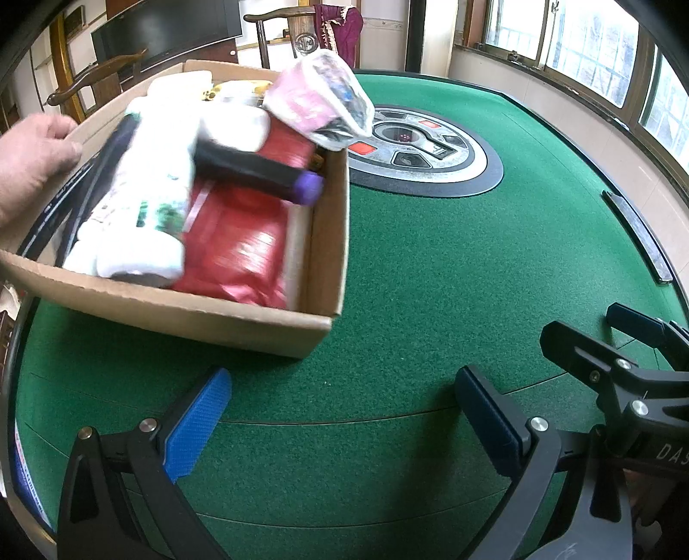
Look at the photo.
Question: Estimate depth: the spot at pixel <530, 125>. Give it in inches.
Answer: About 13.6 in

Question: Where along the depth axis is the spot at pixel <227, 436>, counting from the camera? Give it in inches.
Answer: About 3.8 in

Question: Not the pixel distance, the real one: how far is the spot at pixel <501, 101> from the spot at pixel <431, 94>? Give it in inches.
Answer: About 9.2 in

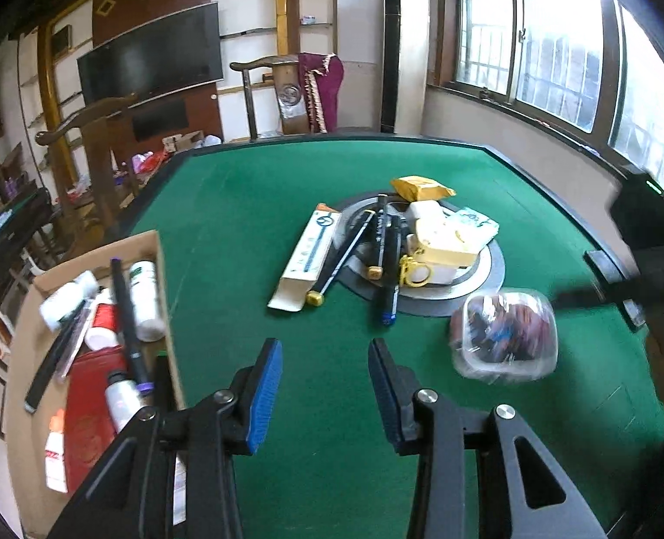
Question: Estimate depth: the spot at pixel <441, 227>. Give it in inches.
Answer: About 9.4 in

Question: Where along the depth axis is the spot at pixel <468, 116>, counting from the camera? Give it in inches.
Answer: About 54.7 in

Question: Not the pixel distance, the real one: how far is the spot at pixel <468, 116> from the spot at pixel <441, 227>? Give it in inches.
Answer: About 67.4 in

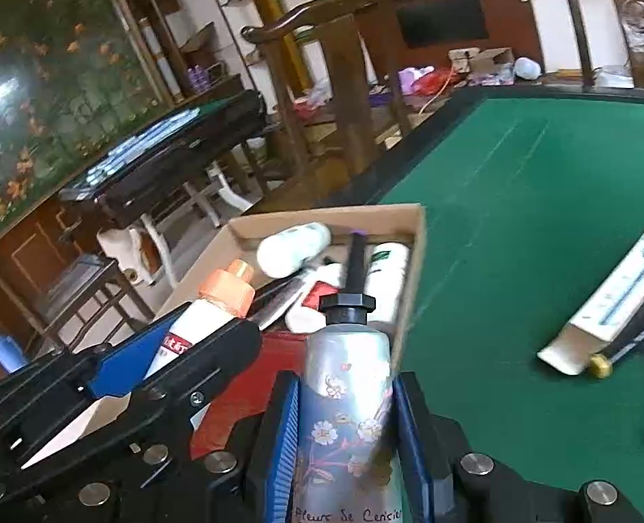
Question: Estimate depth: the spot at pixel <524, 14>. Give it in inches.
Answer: About 66.1 in

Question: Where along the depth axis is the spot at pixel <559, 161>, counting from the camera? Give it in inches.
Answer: About 15.7 in

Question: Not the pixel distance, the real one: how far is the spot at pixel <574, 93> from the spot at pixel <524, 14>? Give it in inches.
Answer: About 65.4 in

